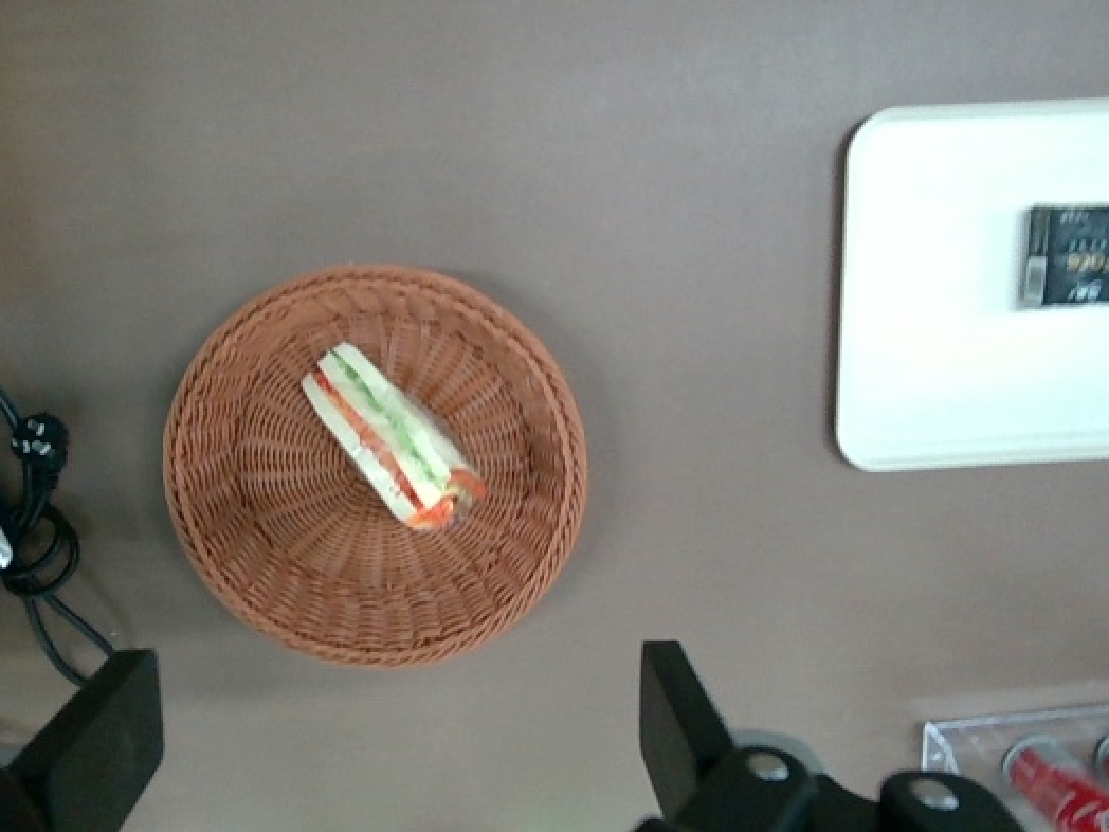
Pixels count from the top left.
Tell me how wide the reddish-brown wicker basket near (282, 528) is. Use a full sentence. The physical width of the reddish-brown wicker basket near (282, 528) comes out to 28.8 centimetres.
